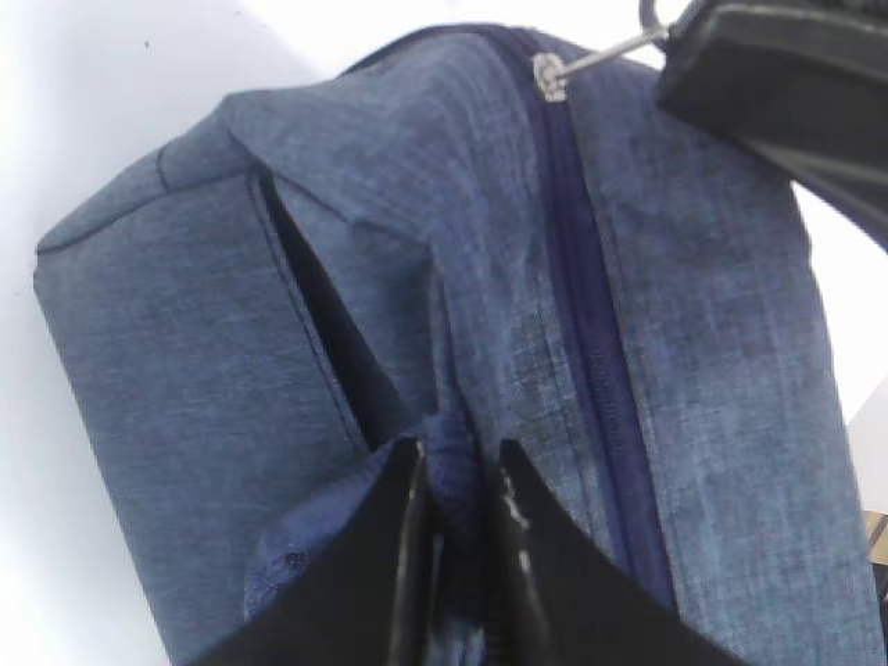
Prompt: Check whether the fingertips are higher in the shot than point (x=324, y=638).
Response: Yes.

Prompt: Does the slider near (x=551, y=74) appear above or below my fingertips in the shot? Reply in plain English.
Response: The slider near (x=551, y=74) appears above the fingertips in the shot.

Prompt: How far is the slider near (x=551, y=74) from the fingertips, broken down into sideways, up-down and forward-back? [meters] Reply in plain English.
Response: Your fingertips get to the slider near (x=551, y=74) if you move the hand 0.018 metres right, 0.071 metres up and 0.041 metres forward.

